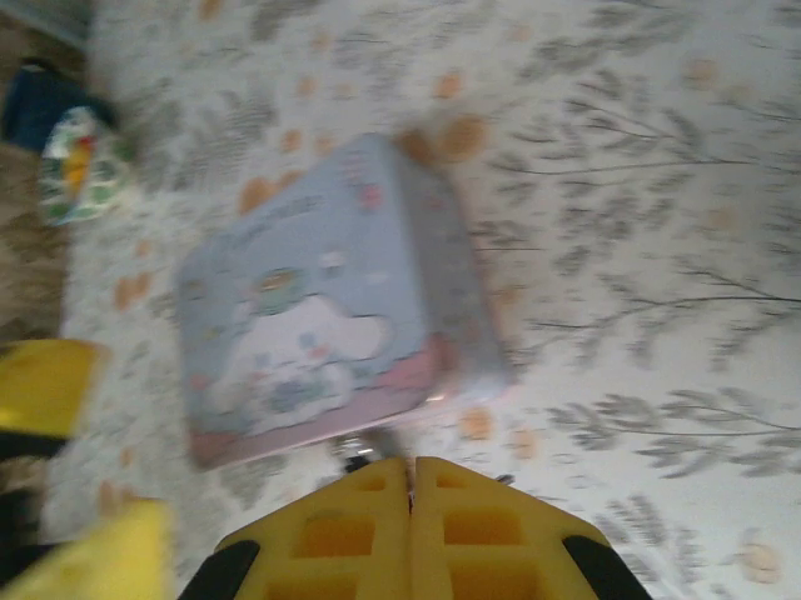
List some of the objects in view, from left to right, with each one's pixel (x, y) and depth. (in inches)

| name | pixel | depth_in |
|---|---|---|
| dark blue object | [38, 95] | 19.7 |
| white green patterned object | [109, 180] | 18.9 |
| light blue tin box | [352, 299] | 8.5 |
| small silver metal object | [354, 451] | 11.1 |

